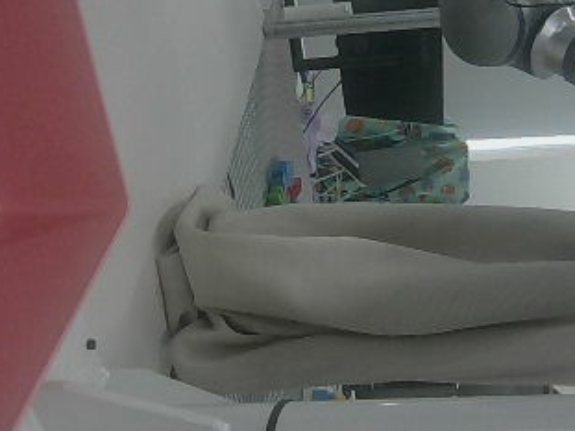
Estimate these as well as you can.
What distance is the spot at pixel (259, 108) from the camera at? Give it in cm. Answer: Around 171.4 centimetres.
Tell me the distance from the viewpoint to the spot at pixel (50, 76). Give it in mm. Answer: About 597 millimetres from the camera.
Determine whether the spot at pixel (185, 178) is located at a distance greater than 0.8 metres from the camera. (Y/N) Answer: Y.
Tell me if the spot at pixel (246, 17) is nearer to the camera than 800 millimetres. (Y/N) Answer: N.
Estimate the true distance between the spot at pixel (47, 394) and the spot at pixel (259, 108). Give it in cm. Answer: Around 111.5 centimetres.
